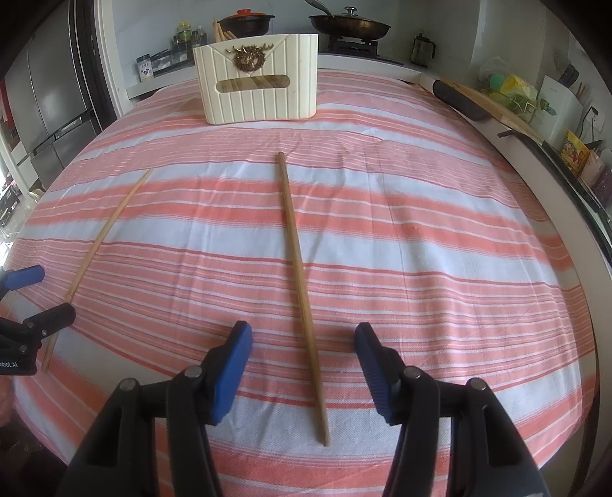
which is nearer, the point at [179, 140] or the point at [125, 374] Answer: the point at [125, 374]
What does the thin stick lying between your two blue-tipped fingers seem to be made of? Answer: It seems to be made of wood or bamboo.
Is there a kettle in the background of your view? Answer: Yes, there is a kettle on the counter in the background.
Does the spot at [298, 267] or the spot at [260, 77] sit farther from the camera? Answer: the spot at [260, 77]
If I'm looking through this camera, how far away is the point at [146, 91]? Answer: 536 mm
What is the distance between the camera and the point at [422, 94]? Answer: 457 mm
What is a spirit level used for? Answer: A spirit level is used to check whether a surface is perfectly horizontal or vertical.
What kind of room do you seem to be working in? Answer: I seem to be working in a kitchen.
